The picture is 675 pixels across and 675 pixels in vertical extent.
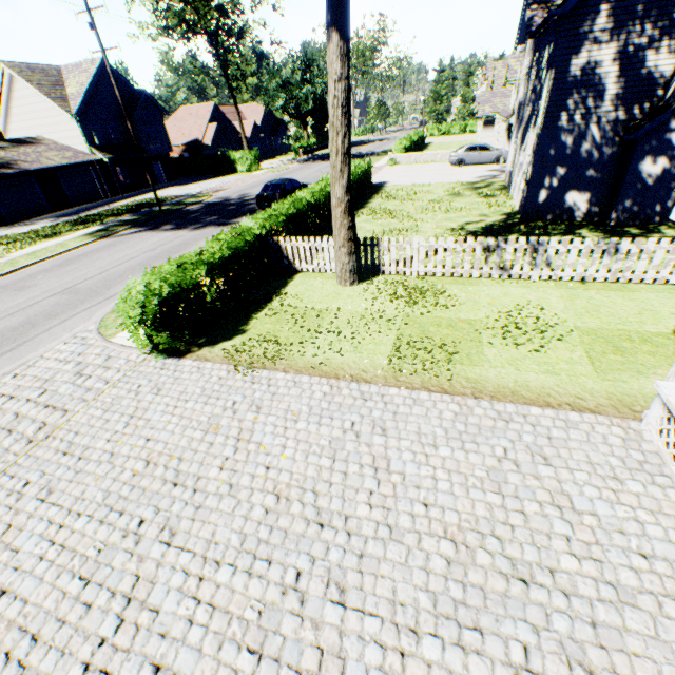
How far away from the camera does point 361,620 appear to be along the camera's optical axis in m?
3.73

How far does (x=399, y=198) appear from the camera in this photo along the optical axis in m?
21.1

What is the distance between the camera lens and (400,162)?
114 feet

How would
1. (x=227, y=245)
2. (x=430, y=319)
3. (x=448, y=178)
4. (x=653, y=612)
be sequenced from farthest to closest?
(x=448, y=178), (x=227, y=245), (x=430, y=319), (x=653, y=612)

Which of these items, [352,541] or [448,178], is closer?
[352,541]

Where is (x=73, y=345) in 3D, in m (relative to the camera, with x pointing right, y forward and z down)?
(-7.38, 9.43, 0.22)

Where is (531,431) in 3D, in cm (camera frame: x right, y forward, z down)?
(321, 559, 156)

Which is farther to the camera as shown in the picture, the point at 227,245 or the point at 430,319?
the point at 227,245

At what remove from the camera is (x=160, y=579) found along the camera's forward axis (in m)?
4.27

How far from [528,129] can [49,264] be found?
23694mm

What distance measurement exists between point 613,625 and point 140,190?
149 ft

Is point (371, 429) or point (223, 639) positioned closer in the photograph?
point (223, 639)

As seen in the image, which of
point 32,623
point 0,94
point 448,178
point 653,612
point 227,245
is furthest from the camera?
point 0,94

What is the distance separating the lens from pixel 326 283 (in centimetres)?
1142

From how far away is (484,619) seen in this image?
363 centimetres

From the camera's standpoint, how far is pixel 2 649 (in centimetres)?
382

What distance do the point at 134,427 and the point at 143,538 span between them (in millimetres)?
2454

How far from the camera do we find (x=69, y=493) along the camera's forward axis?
5.46 meters

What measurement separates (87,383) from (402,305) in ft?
26.7

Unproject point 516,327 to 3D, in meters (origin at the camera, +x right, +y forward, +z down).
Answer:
(4.29, 8.09, -0.24)

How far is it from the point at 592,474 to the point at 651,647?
77.9 inches

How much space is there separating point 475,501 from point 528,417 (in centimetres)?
202

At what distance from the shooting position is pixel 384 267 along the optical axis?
11.3m
